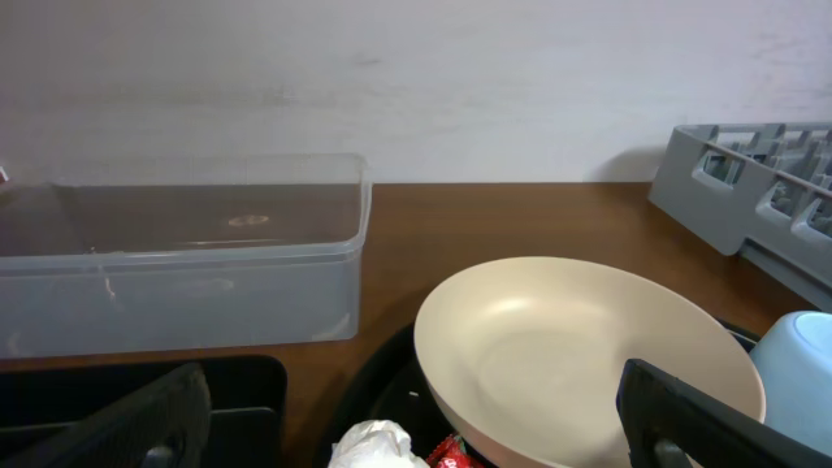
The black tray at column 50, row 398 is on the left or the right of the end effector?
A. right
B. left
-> B. left
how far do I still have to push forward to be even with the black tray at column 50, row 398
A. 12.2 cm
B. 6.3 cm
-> A. 12.2 cm
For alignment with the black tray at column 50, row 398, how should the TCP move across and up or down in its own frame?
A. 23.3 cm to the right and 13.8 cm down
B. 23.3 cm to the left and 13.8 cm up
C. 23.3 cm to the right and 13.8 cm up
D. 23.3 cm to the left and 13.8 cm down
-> D. 23.3 cm to the left and 13.8 cm down
